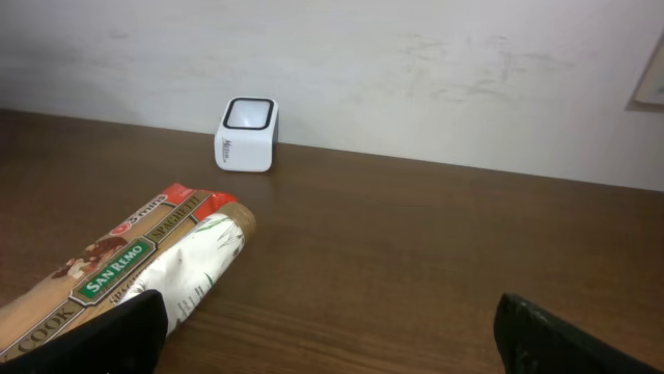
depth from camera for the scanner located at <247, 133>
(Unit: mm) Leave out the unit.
522
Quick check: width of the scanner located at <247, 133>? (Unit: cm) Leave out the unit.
9.5
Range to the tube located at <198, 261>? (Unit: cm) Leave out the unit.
30.1
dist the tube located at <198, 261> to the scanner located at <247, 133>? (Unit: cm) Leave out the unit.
26.7
